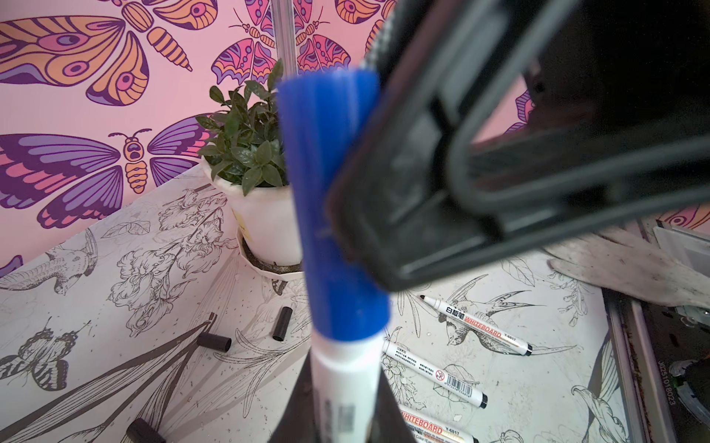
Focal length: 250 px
Between pixel x=241, y=227 and pixel x=141, y=373, how far is it, in centimeters? Round it. Just the number.
Answer:
17
Between pixel x=155, y=128 and pixel x=573, y=410, how far is it, in centimeters? Round it. Just the number.
Answer:
68
What's the distance to pixel x=169, y=414 from the camera position, in centimeters? Round it. Just the number.
Answer:
24
depth from camera for pixel x=599, y=357
Report lengths in centimeters. Round it. Just the number.
Answer:
29
In the actual world, pixel x=599, y=357 is how far from pixel x=153, y=363, in centimeters? Round it. Just the number.
Answer:
50
Which is more close to camera, pixel x=155, y=128 or pixel x=141, y=373?
Answer:
pixel x=141, y=373
the camera and pixel x=573, y=410 more than 57 centimetres apart?
Answer:
no
Tell me the distance from the viewpoint to pixel x=241, y=227. Report lengths in centimeters. Round it. Just the number.
Answer:
32
